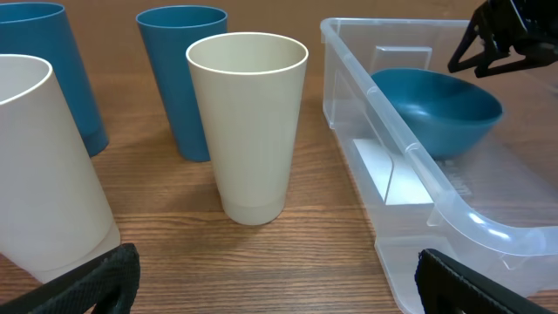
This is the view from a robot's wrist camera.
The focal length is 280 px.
Left or right: which way does the blue bowl at pixel 450,112 travel to reach the dark blue cup at pixel 36,31 in this shot?
left
Based on this camera view, which vertical direction (down or up) increases the gripper's clearance from the dark blue cup at pixel 36,31?
down
The blue bowl at pixel 450,112 remains still. In the picture, must the container at pixel 467,206 travel down or up to get to it?
up
